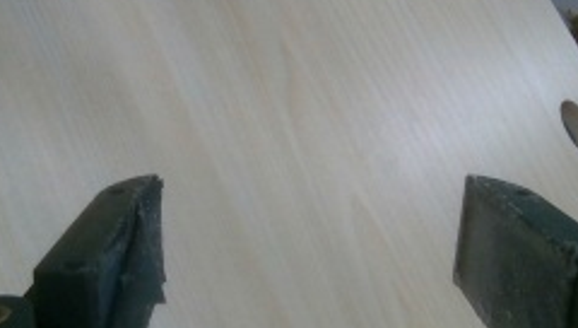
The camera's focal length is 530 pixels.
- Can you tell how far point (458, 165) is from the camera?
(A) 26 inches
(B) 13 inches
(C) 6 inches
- B
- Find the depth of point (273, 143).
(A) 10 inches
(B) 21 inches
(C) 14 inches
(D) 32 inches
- A
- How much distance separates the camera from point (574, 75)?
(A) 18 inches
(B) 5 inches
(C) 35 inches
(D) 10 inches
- A
